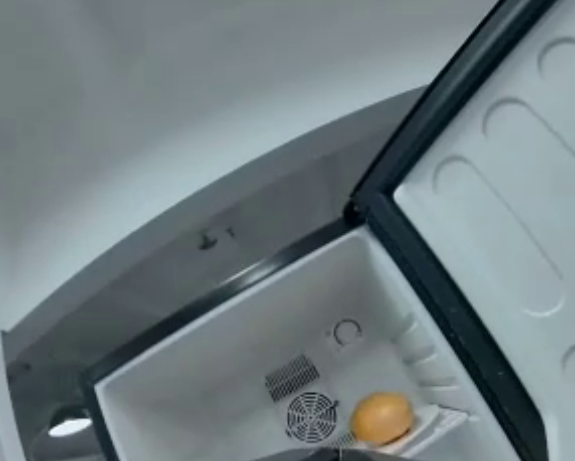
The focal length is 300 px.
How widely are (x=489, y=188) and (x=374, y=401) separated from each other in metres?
0.289

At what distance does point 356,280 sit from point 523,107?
1.025ft

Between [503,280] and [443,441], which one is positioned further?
[443,441]

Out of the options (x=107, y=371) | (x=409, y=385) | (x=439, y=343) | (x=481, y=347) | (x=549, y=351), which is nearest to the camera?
(x=549, y=351)

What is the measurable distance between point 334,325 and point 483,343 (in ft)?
1.036

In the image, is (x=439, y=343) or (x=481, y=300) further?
(x=439, y=343)

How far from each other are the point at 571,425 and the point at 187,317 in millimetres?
397

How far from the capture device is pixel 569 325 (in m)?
0.157

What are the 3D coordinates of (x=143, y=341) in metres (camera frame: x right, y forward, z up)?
(-0.174, 0.335, -0.123)

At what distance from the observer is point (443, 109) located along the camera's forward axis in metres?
0.236

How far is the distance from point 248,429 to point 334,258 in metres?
0.346

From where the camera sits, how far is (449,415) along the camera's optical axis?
277 mm

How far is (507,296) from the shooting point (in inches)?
7.75

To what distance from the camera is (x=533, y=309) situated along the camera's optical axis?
180 mm

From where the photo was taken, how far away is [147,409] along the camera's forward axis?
35.9 cm

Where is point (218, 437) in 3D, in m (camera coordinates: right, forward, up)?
(-0.130, 0.436, -0.340)

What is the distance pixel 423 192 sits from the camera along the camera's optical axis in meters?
0.257

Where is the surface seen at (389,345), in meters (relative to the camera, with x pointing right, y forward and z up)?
(0.170, 0.465, -0.190)

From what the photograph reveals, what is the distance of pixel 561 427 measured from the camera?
0.482ft

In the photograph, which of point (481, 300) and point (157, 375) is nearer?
point (481, 300)

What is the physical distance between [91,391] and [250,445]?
27.7 centimetres

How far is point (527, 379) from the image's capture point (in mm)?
177

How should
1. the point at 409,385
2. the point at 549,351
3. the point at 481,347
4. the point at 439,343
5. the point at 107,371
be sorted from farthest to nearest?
the point at 409,385 → the point at 107,371 → the point at 439,343 → the point at 481,347 → the point at 549,351
